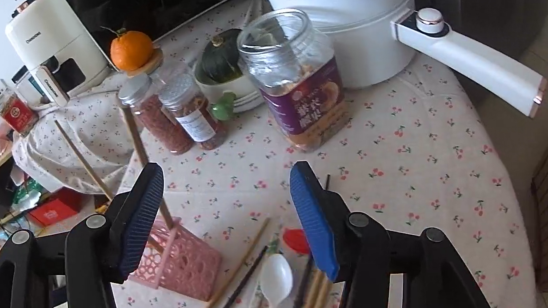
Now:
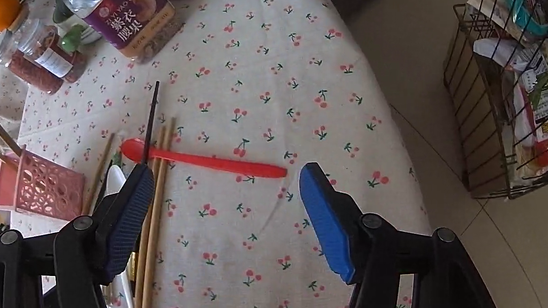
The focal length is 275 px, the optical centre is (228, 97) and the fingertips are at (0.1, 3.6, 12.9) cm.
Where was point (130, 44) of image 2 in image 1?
[305, 132]
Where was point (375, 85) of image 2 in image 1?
[514, 196]
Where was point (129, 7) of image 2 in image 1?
[317, 95]
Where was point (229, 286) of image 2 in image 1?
out of view
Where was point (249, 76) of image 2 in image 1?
[421, 183]
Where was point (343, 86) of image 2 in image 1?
[494, 197]
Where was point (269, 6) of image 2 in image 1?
[433, 116]
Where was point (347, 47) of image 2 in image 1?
[497, 163]
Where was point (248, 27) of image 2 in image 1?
[417, 134]
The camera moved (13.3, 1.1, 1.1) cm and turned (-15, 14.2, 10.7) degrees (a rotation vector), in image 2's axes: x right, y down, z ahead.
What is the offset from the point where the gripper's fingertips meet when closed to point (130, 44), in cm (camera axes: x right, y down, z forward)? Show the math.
In image 1: (305, 132)
Lens distortion: too large to triangulate
Depth ≈ 32.2 cm
Right of the camera ≈ -12.2 cm
Down from the camera ≈ -6.6 cm
Offset = (right, down, depth) − fingertips = (-12.2, -6.6, 32.2) − (0.1, 3.6, 12.9) = (-12.3, -10.2, 19.3) cm
Is that point where the fingertips would close? no
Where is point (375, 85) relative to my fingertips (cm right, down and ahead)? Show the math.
In image 1: (514, 196)
Lens distortion: too large to triangulate
Depth ≈ 22.3 cm
Right of the camera ≈ 13.3 cm
Down from the camera ≈ -1.1 cm
Offset = (right, down, depth) − fingertips = (13.3, -1.1, 22.3) − (0.1, 3.6, 12.9) = (13.2, -4.7, 9.4) cm
Is that point where the fingertips would close? no
